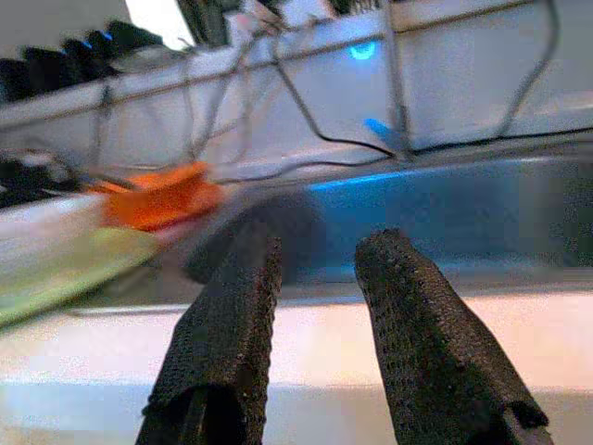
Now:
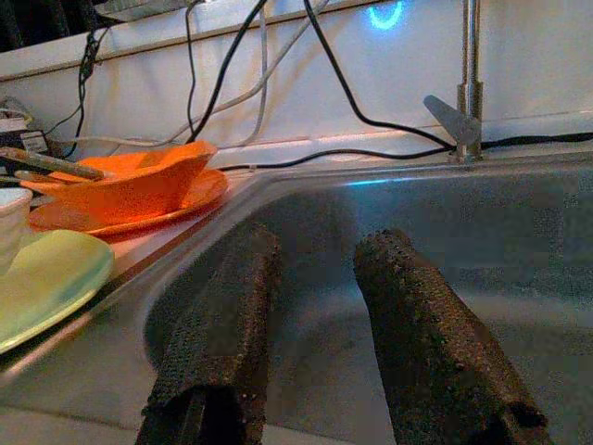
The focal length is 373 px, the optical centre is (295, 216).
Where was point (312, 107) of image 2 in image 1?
[284, 130]
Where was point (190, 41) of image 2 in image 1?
[183, 85]
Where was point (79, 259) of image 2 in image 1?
[126, 243]
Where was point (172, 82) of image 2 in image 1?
[172, 116]
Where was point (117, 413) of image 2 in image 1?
[176, 301]
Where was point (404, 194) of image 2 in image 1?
[356, 191]
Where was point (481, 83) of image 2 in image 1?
[406, 107]
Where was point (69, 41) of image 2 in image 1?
[85, 87]
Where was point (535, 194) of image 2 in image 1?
[449, 184]
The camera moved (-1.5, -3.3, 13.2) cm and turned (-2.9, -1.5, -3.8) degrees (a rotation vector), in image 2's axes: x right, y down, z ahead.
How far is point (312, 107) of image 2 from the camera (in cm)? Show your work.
Same point in image 1: (284, 130)
Lens distortion: small
Corrected for the turn = (284, 130) rotated by (2.9, 1.5, 3.8) degrees = (300, 110)
Parallax in x = 300 - 312 = -12 px
Pixels from centre = 300 - 295 = 5 px
Depth = (focal length × move right - pixels from centre × move ahead) / parallax = (373 × (-1.5) - 5 × 13.2) / (-12) = (-559.5 - 66) / (-12) = -625.5 / (-12) = 52.1 cm
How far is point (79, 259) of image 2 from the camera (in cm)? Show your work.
Same point in image 1: (126, 243)
Lens distortion: small
Corrected for the turn = (126, 243) rotated by (2.9, 1.5, 3.8) degrees = (137, 213)
Parallax in x = 137 - 79 = 58 px
Pixels from centre = 137 - 295 = -158 px
Depth = (focal length × move right - pixels from centre × move ahead) / parallax = (373 × (-1.5) - (-158) × 13.2) / 58 = (-559.5 - (-2085.6)) / 58 = 1526.1 / 58 = 26.3 cm
